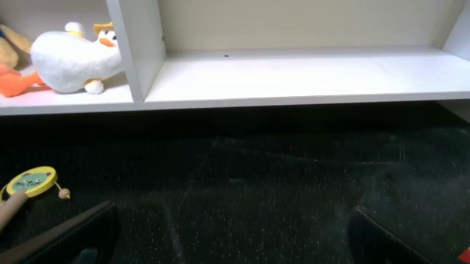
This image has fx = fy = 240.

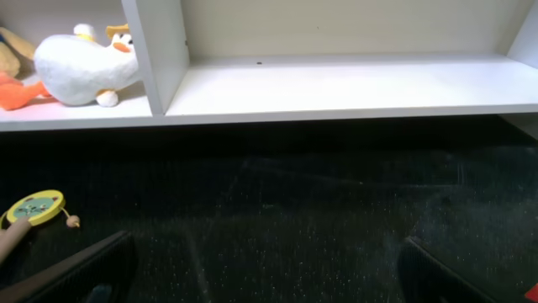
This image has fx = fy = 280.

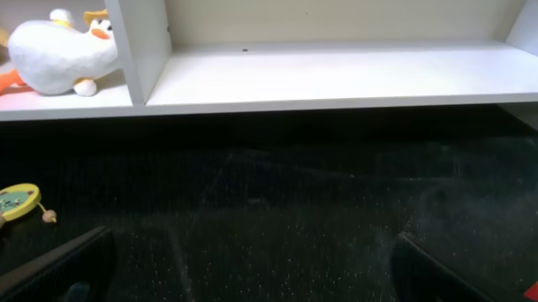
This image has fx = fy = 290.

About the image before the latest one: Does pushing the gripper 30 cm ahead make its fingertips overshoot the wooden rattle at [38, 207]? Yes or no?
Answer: yes
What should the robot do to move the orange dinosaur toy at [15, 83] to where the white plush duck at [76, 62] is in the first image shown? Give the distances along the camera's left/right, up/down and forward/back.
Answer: right: 8.7 cm / up: 2.1 cm / back: 1.6 cm
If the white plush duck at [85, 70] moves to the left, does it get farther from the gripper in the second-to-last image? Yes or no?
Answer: yes
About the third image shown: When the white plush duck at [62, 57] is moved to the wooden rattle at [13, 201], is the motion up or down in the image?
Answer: down
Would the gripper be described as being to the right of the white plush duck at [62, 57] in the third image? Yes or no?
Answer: yes
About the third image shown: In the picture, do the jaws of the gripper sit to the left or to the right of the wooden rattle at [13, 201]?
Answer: right
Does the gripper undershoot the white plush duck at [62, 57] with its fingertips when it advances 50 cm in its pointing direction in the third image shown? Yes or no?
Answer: no
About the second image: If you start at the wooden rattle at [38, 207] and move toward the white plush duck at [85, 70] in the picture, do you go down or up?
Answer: up
